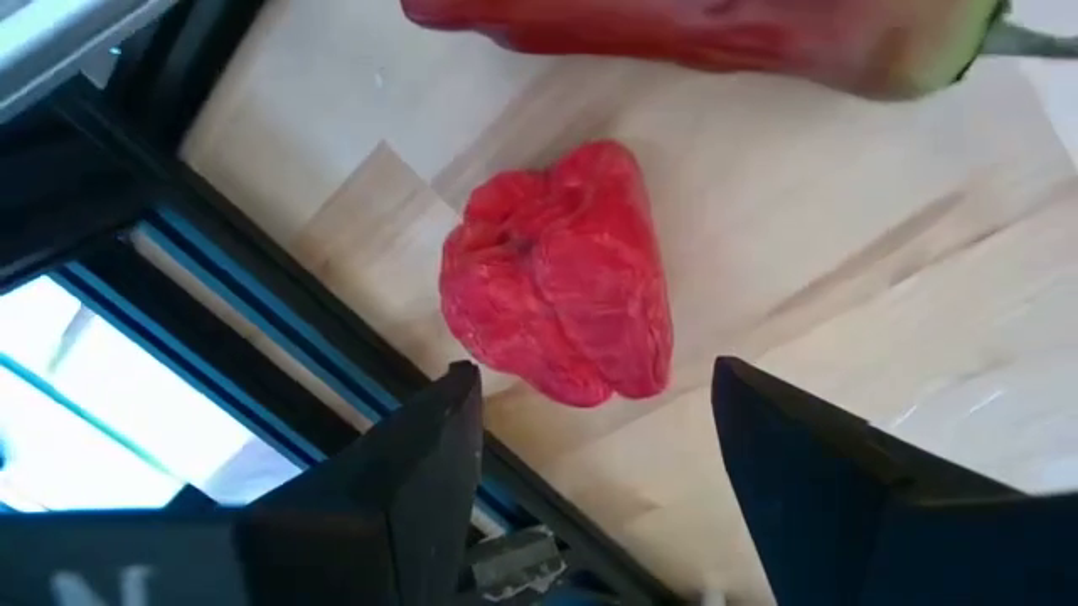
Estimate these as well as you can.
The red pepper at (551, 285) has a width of 54 millimetres.
